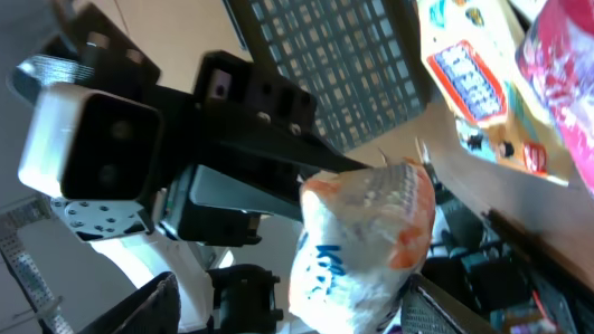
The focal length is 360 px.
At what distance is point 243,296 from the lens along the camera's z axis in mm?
439

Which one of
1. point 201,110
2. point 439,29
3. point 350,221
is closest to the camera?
point 350,221

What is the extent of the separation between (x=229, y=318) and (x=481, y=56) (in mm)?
378

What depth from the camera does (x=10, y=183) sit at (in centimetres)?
243.6

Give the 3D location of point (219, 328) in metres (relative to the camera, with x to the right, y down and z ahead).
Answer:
(-0.090, 0.189, 0.426)

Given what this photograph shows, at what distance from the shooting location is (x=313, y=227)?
0.088m

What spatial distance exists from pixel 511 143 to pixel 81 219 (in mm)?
361

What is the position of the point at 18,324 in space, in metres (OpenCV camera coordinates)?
(-1.749, 0.991, 2.247)

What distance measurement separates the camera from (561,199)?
0.366 m

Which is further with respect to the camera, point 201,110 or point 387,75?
point 387,75

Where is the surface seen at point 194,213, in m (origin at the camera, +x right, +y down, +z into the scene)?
(-0.051, 0.023, 0.181)

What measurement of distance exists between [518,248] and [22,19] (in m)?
3.420

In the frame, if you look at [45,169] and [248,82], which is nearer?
[45,169]

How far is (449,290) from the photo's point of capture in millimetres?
473

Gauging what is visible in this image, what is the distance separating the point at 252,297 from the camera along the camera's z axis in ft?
1.442

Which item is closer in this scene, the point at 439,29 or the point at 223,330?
the point at 439,29

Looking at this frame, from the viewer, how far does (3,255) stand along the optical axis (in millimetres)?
2279

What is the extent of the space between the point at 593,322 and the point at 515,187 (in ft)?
0.531

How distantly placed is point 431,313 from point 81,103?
0.411 ft

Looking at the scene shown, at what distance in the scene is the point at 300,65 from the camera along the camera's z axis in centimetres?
59.6

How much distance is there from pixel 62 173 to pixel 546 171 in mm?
333

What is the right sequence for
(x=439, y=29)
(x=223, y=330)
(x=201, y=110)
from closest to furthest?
(x=201, y=110), (x=439, y=29), (x=223, y=330)

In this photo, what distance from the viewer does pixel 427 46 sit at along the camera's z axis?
33.0cm
